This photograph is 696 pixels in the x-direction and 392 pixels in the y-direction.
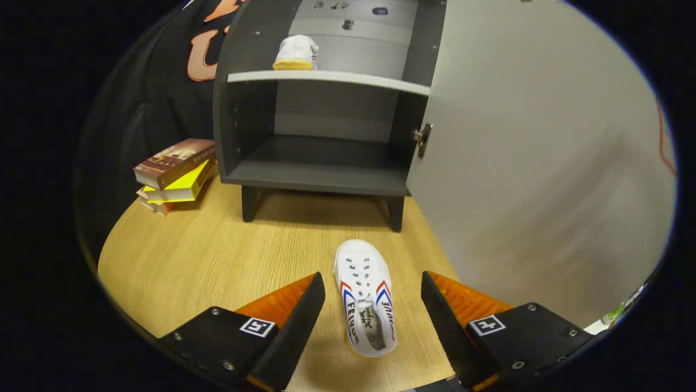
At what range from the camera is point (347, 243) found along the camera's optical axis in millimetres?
307

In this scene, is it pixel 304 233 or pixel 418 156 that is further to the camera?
pixel 304 233

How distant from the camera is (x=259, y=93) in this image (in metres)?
0.379

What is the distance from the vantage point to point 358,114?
1.777ft

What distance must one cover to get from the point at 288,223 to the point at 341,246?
0.151 meters

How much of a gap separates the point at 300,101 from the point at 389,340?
2.020 feet

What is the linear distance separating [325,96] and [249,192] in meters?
0.353

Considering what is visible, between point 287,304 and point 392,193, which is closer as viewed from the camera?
point 287,304

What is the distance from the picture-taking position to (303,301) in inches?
4.08

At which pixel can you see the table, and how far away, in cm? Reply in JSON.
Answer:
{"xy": [365, 295], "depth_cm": 22.5}

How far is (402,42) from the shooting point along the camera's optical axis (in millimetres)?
406

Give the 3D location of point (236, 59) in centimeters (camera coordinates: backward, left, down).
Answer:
(-22.9, 19.6, -25.0)

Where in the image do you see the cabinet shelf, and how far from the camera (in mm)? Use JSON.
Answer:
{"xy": [328, 77], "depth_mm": 246}

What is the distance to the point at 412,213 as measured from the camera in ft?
1.574

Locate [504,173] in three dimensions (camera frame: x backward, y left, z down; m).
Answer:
(-0.143, -0.135, -0.023)

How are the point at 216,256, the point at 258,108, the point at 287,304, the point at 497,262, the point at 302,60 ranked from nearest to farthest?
1. the point at 287,304
2. the point at 497,262
3. the point at 302,60
4. the point at 216,256
5. the point at 258,108

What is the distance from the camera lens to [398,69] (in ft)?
1.517

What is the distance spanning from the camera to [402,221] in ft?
1.476

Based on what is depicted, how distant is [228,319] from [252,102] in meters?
0.428
